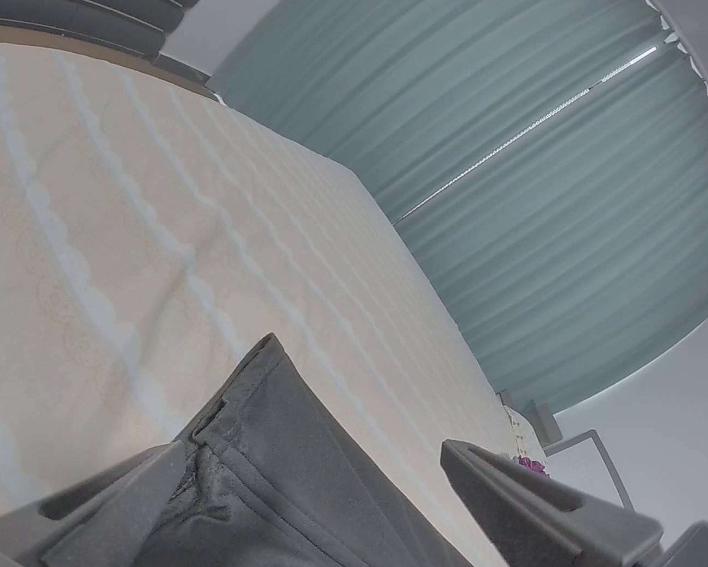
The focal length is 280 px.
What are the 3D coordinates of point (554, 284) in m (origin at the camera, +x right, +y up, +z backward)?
(1.181, 0.014, -1.499)

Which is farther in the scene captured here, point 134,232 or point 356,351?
point 356,351

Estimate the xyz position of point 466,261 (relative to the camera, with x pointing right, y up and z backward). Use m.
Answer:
(0.652, 0.132, -1.603)

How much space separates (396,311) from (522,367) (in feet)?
5.195

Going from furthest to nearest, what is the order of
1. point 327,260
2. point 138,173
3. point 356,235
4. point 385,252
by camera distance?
point 385,252, point 356,235, point 327,260, point 138,173

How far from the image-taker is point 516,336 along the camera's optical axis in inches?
64.37

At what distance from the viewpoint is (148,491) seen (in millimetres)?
54

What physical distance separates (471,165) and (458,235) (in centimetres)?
39.4

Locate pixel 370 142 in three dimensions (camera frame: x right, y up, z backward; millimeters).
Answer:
(110, 810, -1562)

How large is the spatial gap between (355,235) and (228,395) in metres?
0.528

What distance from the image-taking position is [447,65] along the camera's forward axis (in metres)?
1.348

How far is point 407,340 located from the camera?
0.526 metres

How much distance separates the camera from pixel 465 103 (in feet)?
4.556

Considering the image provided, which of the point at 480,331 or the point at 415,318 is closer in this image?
the point at 415,318

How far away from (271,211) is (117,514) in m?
0.350

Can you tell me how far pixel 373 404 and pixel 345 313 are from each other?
4.79 inches

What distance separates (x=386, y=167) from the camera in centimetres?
157.5

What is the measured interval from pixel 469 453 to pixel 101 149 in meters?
0.294

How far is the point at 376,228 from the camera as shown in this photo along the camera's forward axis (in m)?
0.955

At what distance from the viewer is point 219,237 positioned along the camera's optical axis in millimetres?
232

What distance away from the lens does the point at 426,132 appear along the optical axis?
148.1cm

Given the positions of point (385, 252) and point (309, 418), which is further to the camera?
point (385, 252)

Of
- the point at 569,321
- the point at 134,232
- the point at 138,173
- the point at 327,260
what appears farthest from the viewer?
the point at 569,321
